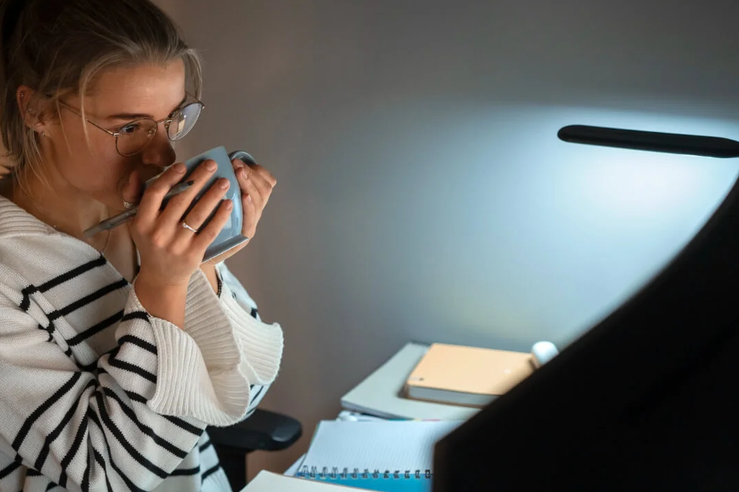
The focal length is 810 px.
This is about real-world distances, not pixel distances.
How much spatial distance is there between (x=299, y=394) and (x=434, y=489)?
1.48 meters

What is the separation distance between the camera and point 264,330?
3.70ft

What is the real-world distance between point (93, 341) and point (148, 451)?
7.1 inches

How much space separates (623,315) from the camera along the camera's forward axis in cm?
39

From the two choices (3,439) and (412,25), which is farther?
(412,25)

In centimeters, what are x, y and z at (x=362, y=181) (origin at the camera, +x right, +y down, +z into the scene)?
(-1, -12, 158)

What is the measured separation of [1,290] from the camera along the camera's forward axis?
0.91m

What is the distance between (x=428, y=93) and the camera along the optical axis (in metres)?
1.48

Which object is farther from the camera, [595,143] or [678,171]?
[678,171]

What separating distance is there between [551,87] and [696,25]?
233 mm

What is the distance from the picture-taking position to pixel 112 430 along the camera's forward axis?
0.88 meters

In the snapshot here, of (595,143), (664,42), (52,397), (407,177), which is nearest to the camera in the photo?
(52,397)

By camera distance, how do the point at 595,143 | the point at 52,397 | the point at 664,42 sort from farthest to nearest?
the point at 664,42 → the point at 595,143 → the point at 52,397

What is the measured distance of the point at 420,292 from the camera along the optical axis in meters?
1.58

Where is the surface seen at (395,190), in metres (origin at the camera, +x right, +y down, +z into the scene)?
(0.05, -0.11, 1.56)

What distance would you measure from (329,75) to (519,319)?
1.92ft

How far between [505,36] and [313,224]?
0.53 meters

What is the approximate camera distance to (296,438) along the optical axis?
4.01 feet

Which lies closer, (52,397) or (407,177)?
(52,397)

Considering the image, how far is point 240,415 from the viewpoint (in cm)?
100

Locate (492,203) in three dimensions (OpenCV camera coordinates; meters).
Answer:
(0.22, -0.08, 1.48)

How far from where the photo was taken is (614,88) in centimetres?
135

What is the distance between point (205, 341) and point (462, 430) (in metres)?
0.74
